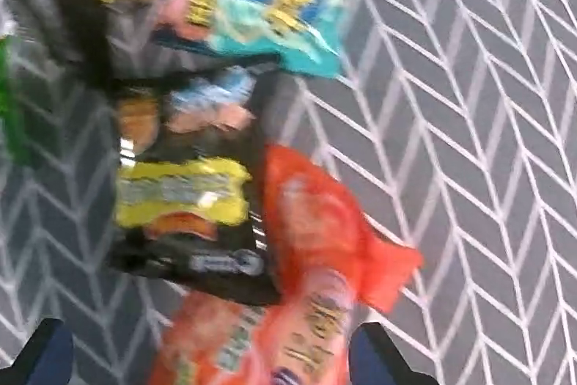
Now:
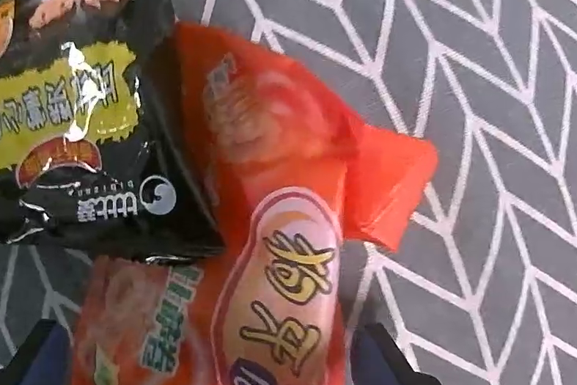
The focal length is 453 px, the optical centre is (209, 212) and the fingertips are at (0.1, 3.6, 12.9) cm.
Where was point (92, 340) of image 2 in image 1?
[179, 346]
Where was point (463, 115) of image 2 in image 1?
[450, 227]
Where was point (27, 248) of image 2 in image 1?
[137, 278]
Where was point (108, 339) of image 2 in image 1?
[193, 346]
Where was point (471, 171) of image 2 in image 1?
[449, 267]
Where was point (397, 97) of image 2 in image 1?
[407, 211]
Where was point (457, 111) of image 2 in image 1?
[447, 224]
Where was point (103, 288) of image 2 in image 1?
[193, 312]
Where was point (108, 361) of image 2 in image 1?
[190, 361]
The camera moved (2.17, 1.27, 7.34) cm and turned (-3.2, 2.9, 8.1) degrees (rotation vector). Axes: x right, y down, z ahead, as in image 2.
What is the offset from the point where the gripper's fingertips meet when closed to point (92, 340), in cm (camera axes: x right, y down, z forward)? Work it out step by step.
Same point in image 1: (179, 346)
Lens distortion: small
With the camera's turn undone = (179, 346) rotated by (3.2, -2.9, -8.1) degrees = (174, 324)
Disparity in x = 174 - 92 = 82 px
Pixels from centre = 174 - 209 = -35 px
Depth = (focal length × move right - pixels from centre × move ahead) / disparity = (453 × 2.17 - (-35) × 7.34) / 82 = (983.01 - (-256.9)) / 82 = 1239.91 / 82 = 15.1 cm
Right of the camera ≈ -4.1 cm
Down from the camera ≈ 4.5 cm
From the fingertips = (right, down, depth) - fingertips = (-4.1, 4.5, 15.1) - (0.1, 3.6, 12.9) = (-4.2, 0.9, 2.2) cm
Between the fingers? no
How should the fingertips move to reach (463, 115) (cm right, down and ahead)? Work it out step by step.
Same point in image 1: (450, 227)
Lens distortion: too large to triangulate
Depth ≈ 13.5 cm
Right of the camera ≈ 8.7 cm
Down from the camera ≈ -3.3 cm
From the fingertips = (right, down, depth) - fingertips = (8.7, -3.3, 13.5) - (0.1, 3.6, 12.9) = (8.6, -6.9, 0.6) cm
Between the fingers? no
